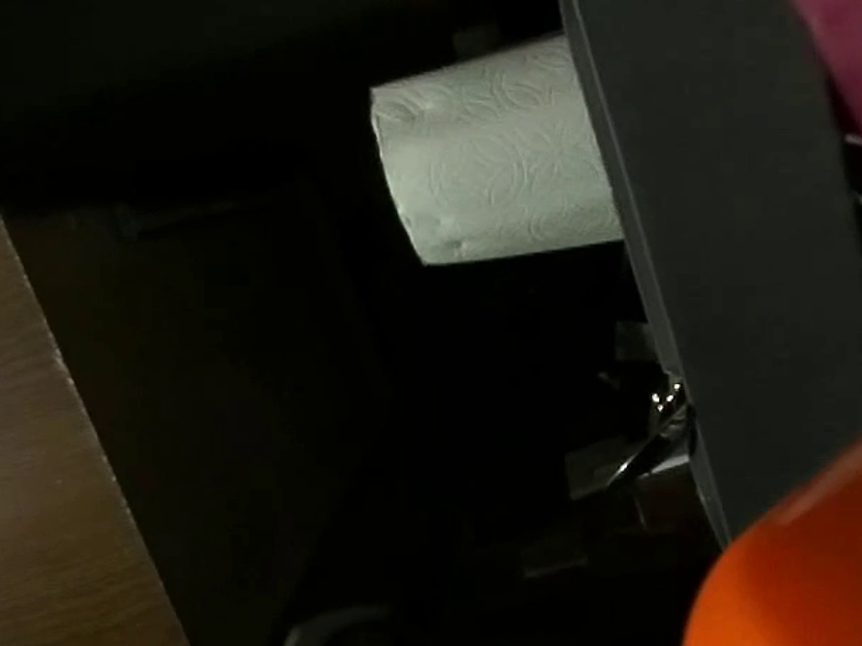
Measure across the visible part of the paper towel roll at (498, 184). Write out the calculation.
Physical span ≈ 13.1 cm
Edge pixels: (463, 62), (518, 254)
Apparent span = sqrt((518 - 463)^2 + (254 - 62)^2) = 200 px
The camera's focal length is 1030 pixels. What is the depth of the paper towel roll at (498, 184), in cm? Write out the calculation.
Distance = focal length * physical span / apparent span = 1030 * 13.1 / 200 = 67.5 cm
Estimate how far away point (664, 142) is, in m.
0.476
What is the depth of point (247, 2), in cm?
152.1
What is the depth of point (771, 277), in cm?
50.7
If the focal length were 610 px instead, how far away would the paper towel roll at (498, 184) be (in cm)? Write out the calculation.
Distance = focal length * physical span / apparent span = 610 * 13.1 / 200 = 40.0 cm
